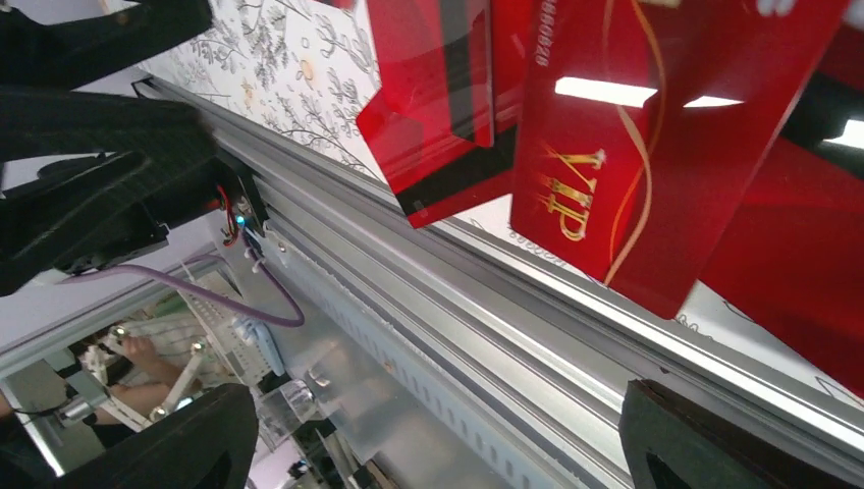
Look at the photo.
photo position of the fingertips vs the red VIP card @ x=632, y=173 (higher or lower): lower
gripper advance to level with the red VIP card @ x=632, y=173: 0.025 m
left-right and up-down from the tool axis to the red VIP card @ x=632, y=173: right: 0.042 m, up: 0.045 m
